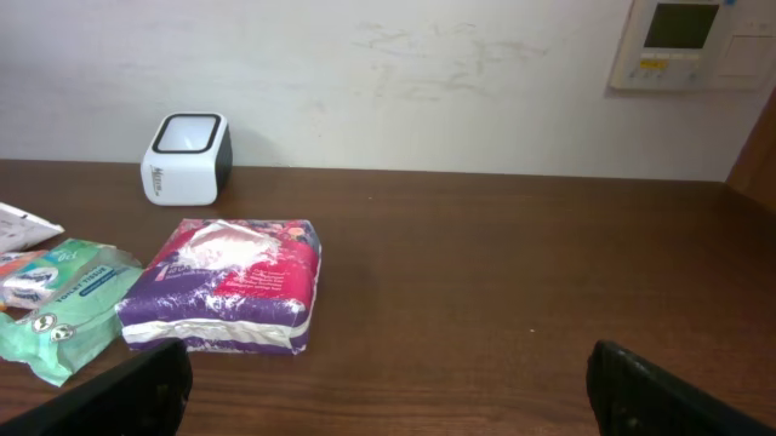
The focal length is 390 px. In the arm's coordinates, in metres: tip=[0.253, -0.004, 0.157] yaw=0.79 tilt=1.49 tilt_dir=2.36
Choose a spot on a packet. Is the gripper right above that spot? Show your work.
Packet: at (55, 339)
Spot straight below the gripper: below the picture
Error right in the picture ≈ -0.220 m
Error up in the picture ≈ 0.123 m
Picture right, in the arm's axes = (cos(yaw), sin(yaw)) = (cos(0.79), sin(0.79)) = (0.704, 0.710)
Picture up, in the arm's axes = (-sin(yaw), cos(yaw)) = (-0.710, 0.704)
Move = error right × picture right + error up × picture up = -0.220 × (0.704, 0.710) + 0.123 × (-0.710, 0.704) = (-0.242, -0.070) m
Target = tip + move = (0.253, -0.004) + (-0.242, -0.070) = (0.011, -0.074) m
Length of the move = √((-0.242)² + (-0.070)²) = 0.252 m
Lined up (within 0.02 m)? 0.252 ≥ 0.02, so no
